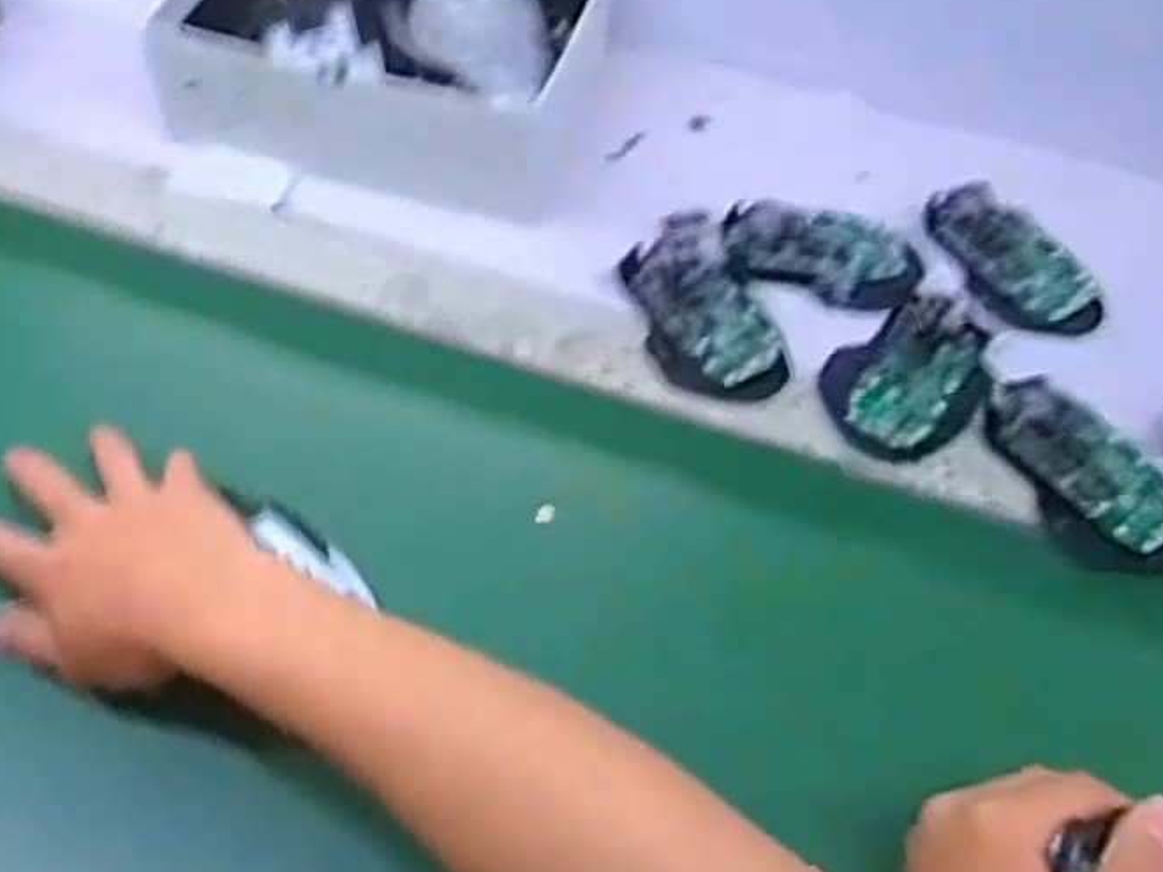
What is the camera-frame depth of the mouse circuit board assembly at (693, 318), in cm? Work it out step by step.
Edges: (662, 220), (763, 400)
True span across the line of sight ≈ 11.4 cm
Span in the image = √((763 - 662)² + (400 - 220)²) = 206 px
Focal length ≈ 1220 px
Distance from the camera = focal length · true span / span in the image = 1220 · 11.4 / 206 = 67.5 cm
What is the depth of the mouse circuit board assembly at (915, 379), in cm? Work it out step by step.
Edges: (840, 435), (985, 332)
True span across the line of sight ≈ 9.5 cm
Span in the image = √((985 - 840)² + (435 - 332)²) = 178 px
Distance from the camera = focal length · true span / span in the image = 1220 · 9.5 / 178 = 65.1 cm
